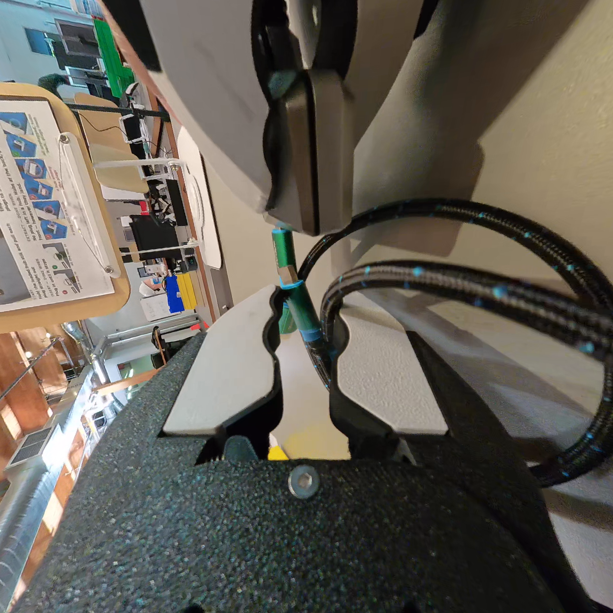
Prompt: Between the spot at pixel (252, 299) and the spot at pixel (107, 278), how far is it? Give it in m. Tell me briefly.
Response: Looks like 0.455 m.

Prompt: Checking: how far is the spot at pixel (600, 46) from my camera right now? Give it in m. Tell me briefly.
Response: Roughly 0.062 m.

Prompt: Say which is nearer to the lens: the spot at pixel (332, 433) or the spot at pixel (143, 172). Tell me briefly.
Response: Looks like the spot at pixel (332, 433).

